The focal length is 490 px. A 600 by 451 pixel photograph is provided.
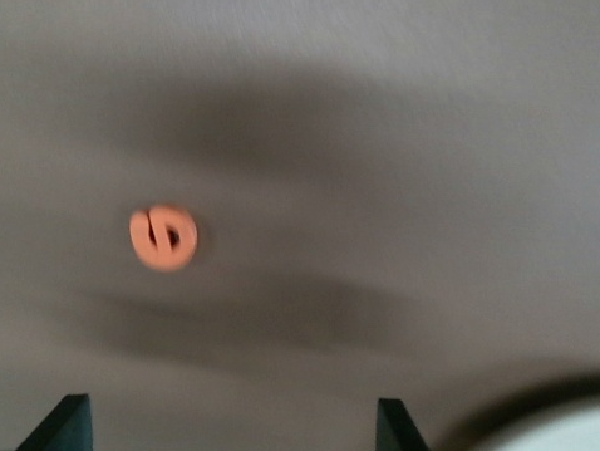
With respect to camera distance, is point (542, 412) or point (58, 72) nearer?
point (58, 72)

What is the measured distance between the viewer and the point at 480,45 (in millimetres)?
180

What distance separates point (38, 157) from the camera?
18.8 cm

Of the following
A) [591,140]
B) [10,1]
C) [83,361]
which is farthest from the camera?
[83,361]

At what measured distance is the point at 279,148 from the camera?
189 millimetres

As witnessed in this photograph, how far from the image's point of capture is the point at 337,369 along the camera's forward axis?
0.721 ft

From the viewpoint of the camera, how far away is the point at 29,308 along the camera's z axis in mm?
208

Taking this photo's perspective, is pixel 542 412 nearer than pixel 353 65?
No

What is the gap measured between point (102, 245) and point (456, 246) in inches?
5.79

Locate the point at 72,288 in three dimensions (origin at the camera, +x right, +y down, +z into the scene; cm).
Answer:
(-9.9, 2.7, 20.5)

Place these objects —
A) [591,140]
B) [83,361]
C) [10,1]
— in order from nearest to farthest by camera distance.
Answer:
[10,1], [591,140], [83,361]

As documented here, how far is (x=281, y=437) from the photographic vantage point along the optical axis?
0.756 feet

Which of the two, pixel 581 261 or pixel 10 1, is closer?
pixel 10 1

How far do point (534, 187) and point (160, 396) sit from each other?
0.186 metres

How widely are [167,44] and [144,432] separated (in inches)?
6.96

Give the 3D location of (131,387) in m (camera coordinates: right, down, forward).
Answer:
(-0.079, 0.076, 0.221)

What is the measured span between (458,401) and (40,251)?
0.197 metres

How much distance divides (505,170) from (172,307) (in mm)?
148

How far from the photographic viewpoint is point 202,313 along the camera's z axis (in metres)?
0.210

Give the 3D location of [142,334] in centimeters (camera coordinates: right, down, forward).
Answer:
(-7.1, 4.9, 21.3)

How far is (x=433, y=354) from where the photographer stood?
218mm

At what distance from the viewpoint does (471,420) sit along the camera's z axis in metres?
0.228
